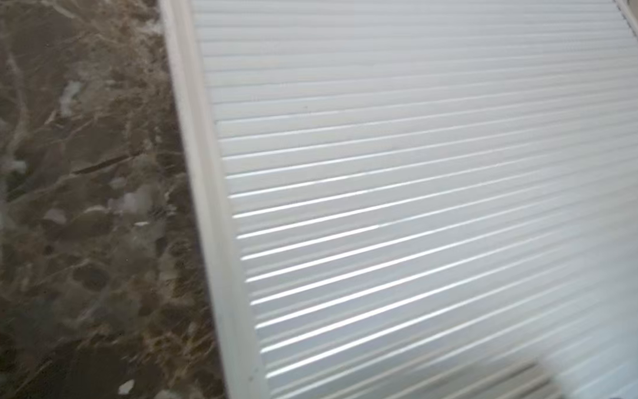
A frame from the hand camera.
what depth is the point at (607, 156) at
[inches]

5.0 in.

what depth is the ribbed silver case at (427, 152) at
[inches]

4.6 in.

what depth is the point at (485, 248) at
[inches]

4.2 in.

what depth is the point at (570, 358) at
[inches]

3.8 in.

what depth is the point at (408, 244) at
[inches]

4.1 in.

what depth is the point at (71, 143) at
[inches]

6.8 in.

